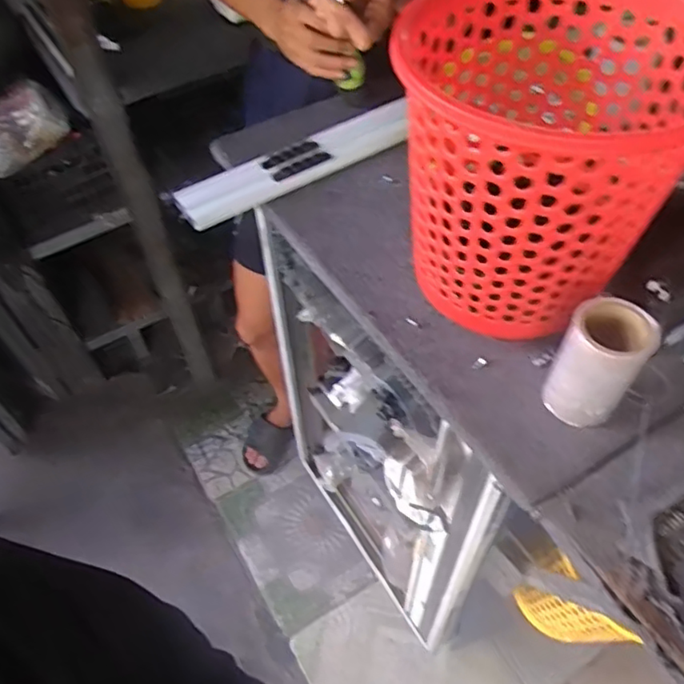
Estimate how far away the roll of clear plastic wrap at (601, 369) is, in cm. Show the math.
Edge pixels: (636, 305), (556, 417)
Actual size ≈ 11.8 cm
Size in the image = √((636 - 556)² + (417 - 305)²) = 138 px
Focal length ≈ 600 px
Depth = focal length · actual size / size in the image = 600 · 11.8 / 138 = 51.3 cm
